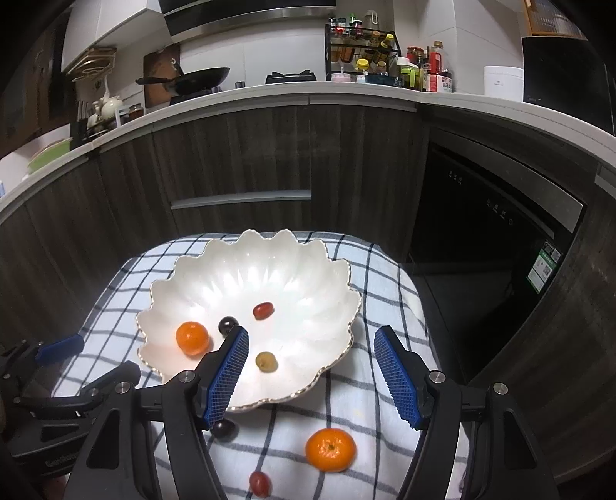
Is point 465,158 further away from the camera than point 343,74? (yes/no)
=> no
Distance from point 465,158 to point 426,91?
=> approx. 16.8in
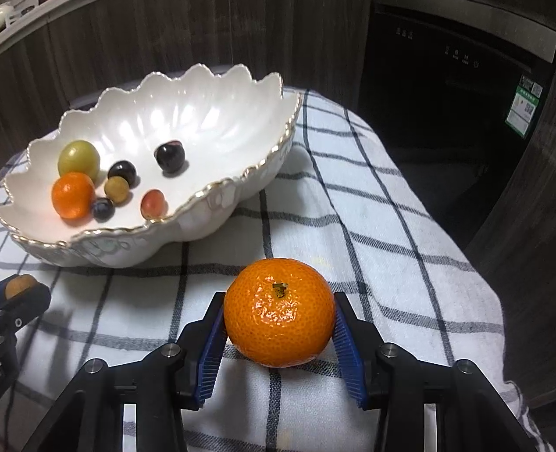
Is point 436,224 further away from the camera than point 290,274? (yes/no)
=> yes
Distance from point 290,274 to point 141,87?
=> approx. 12.6in
